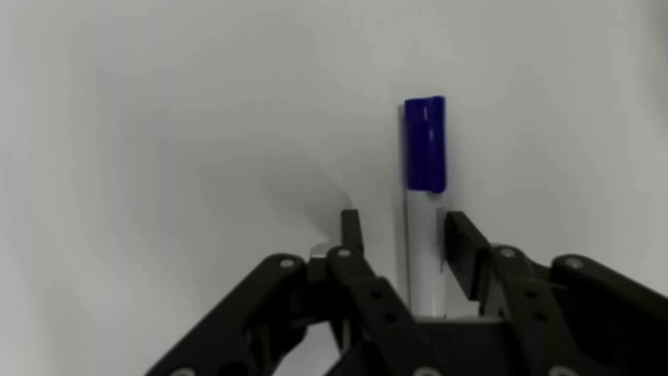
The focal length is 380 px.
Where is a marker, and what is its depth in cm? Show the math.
Position in the image: (423, 108)
Endpoints: (406, 206), (443, 206)
Size in pixels = 443 - 406 = 37 px
Actual size ≈ 1.6 cm
Depth = focal length · actual size / size in pixels = 380 · 1.6 / 37 = 16.4 cm
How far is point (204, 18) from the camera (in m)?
0.16
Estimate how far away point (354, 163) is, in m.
0.17
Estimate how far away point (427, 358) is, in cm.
7.4
